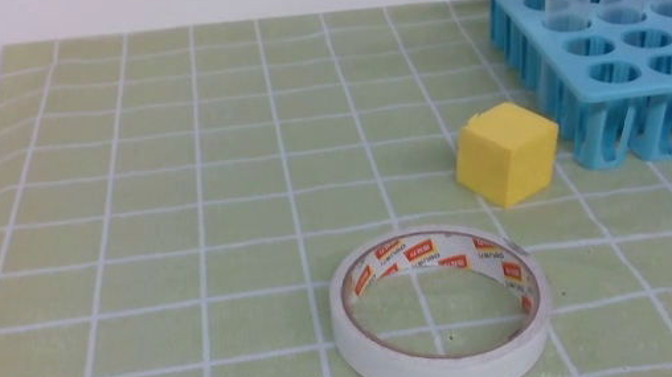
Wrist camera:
Which one's nearer, the green gridded table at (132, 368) or the yellow cube? Answer in a sentence. Comparing the green gridded table with the yellow cube, the nearer to the camera is the green gridded table.
Jaw opening for the yellow cube? Answer in a sentence. Measured across, the yellow cube comes to 51 millimeters.
how far away is the blue plastic rack from the camera in this shot
Answer in a sentence. Measured from the camera, the blue plastic rack is 399 millimeters away.
Can you estimate how far the blue plastic rack at (647, 89) is from the yellow cube at (504, 152)? Answer in a sentence. Measured in 3D, the distance from the yellow cube to the blue plastic rack is 77 millimeters.
